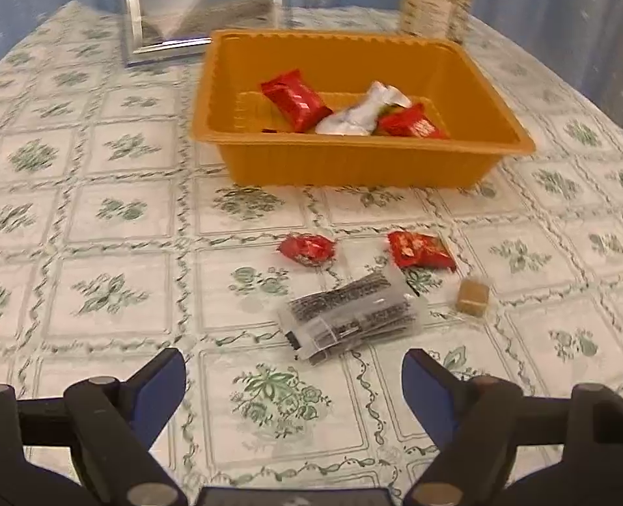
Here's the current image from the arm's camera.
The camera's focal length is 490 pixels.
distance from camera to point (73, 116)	0.44 m.
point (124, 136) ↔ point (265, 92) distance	0.14 m.
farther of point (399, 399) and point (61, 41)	Point (61, 41).
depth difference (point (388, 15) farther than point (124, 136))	0.34 m.
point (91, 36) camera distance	0.61 m.
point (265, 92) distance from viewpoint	0.44 m.
